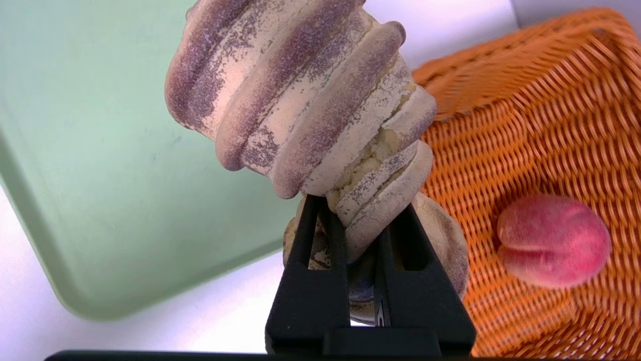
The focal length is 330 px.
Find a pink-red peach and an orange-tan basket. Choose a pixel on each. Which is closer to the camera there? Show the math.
Pink-red peach: pixel (551, 241), depth ≈ 22.6 cm
Orange-tan basket: pixel (541, 125), depth ≈ 28.1 cm
Compare the depths: 22.6 < 28.1
Closer: pink-red peach
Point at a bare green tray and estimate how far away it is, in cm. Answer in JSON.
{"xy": [100, 150], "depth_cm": 23.7}
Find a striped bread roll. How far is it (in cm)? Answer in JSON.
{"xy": [310, 96], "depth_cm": 7.9}
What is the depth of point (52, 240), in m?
0.233
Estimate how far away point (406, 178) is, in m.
0.085
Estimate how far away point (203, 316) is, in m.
0.256
